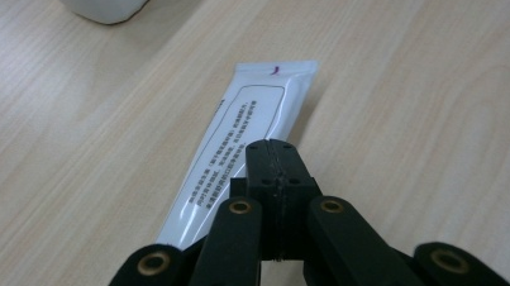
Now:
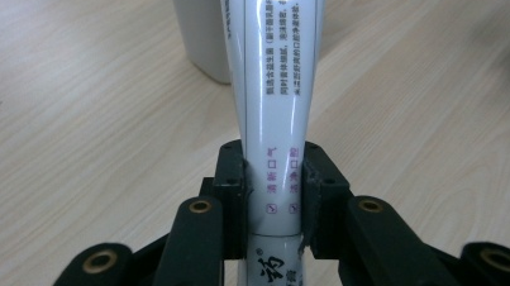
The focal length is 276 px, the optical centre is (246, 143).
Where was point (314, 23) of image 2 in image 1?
moved
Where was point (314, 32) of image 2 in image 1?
moved
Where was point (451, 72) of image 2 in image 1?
out of view
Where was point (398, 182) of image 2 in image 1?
[380, 86]
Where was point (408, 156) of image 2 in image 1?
[389, 45]
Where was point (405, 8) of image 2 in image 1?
out of view
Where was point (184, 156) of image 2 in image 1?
[67, 132]
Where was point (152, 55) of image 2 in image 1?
[23, 18]
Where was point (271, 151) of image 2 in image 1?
out of view
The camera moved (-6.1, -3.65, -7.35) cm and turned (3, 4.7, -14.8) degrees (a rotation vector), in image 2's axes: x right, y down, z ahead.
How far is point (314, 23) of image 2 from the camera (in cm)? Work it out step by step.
In image 1: it moved, so can't triangulate
Estimated depth ≈ 8.5 cm
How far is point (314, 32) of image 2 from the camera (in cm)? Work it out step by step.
In image 1: it moved, so can't triangulate
Estimated depth ≈ 8.6 cm
